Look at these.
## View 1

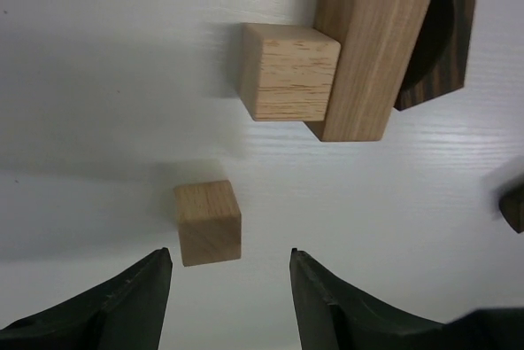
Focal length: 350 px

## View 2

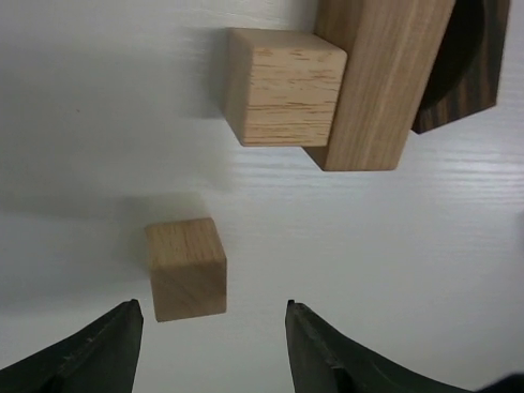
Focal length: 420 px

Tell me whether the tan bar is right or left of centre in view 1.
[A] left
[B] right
[B] right
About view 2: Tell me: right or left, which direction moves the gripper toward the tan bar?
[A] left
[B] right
[B] right
